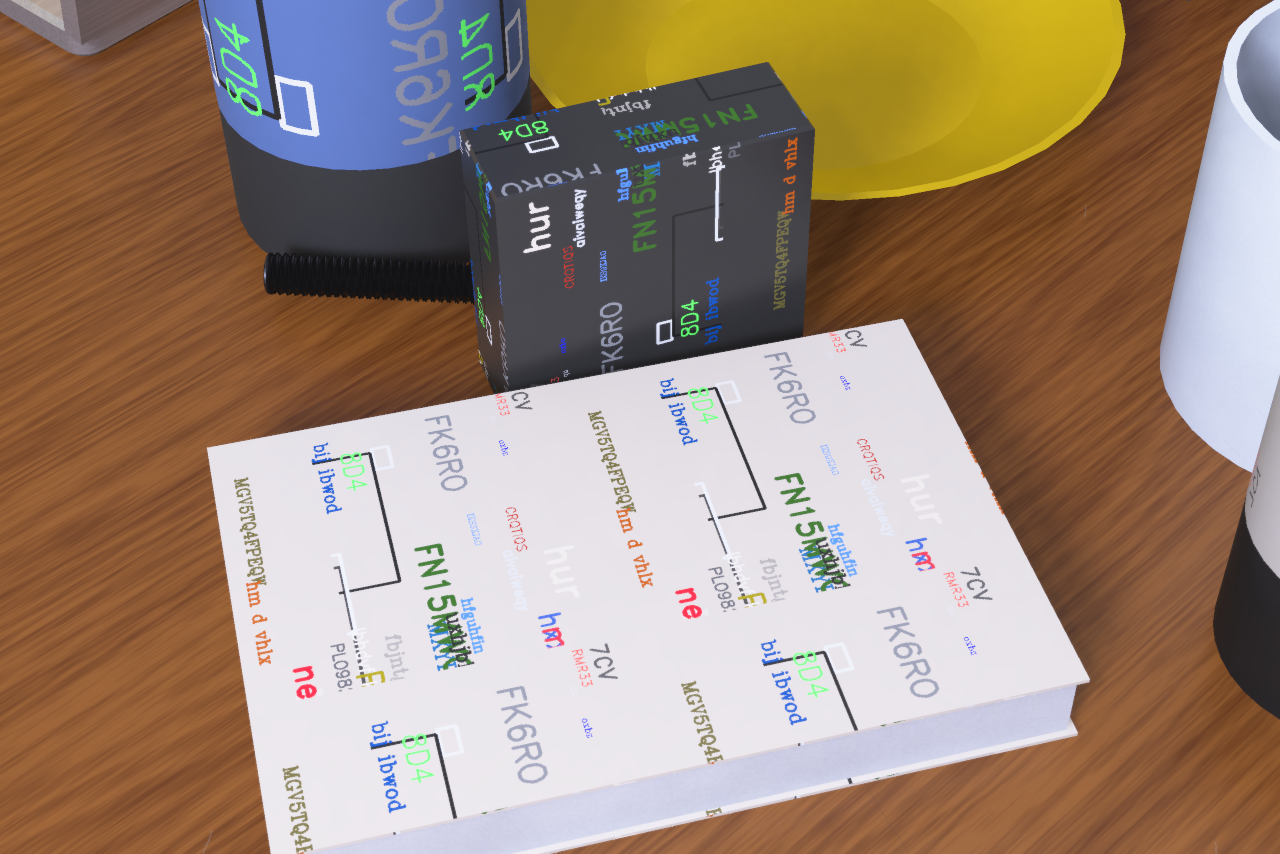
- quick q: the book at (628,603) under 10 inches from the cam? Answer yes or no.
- no
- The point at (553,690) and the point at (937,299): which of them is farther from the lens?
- the point at (937,299)
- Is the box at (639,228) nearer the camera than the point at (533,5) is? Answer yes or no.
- yes
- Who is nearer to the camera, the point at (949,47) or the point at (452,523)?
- the point at (452,523)
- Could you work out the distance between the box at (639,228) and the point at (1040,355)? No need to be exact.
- 5 inches
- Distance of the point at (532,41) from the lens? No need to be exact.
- 25 inches
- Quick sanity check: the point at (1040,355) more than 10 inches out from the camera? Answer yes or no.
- yes
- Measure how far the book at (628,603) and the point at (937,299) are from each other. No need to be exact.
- 6 inches
